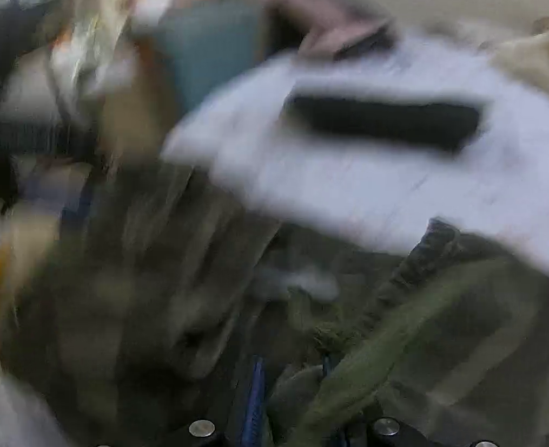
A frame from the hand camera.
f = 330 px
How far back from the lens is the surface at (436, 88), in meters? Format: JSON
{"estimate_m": 0.651}

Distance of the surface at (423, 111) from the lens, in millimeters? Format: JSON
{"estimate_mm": 441}

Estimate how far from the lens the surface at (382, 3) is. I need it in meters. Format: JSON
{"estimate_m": 1.266}

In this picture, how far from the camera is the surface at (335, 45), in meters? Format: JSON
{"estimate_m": 0.749}

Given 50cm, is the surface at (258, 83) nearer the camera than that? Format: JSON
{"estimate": false}

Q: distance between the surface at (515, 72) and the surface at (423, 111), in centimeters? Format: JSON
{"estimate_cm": 61.7}

